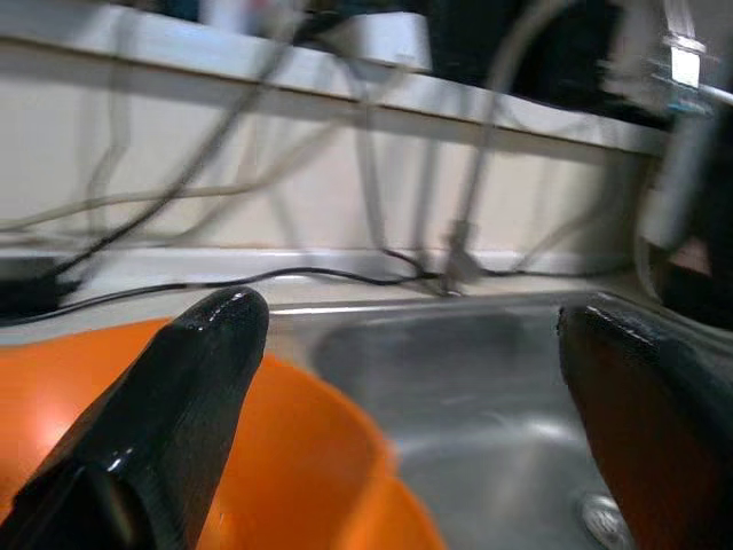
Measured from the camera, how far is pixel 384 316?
47.2 centimetres

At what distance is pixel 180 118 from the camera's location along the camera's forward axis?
0.405 m

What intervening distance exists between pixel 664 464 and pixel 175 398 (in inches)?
2.79

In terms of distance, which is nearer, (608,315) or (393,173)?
(608,315)

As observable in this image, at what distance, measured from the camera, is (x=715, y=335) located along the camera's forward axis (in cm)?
56.4

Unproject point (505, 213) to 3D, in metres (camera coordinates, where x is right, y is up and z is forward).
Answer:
(0.182, 0.089, 0.629)

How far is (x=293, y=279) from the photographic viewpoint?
1.657 feet

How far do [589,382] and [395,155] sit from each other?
45.9 centimetres

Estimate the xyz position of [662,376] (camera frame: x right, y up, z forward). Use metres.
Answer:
(0.043, -0.014, 0.069)

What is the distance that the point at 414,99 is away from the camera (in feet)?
1.568

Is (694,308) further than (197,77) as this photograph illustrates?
Yes

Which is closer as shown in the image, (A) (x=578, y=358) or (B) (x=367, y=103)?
(A) (x=578, y=358)

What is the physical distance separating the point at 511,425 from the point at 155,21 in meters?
0.574

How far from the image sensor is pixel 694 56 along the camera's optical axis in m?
0.325

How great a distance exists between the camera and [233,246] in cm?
47.9

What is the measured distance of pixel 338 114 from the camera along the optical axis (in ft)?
1.544

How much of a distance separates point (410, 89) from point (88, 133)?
0.297 m
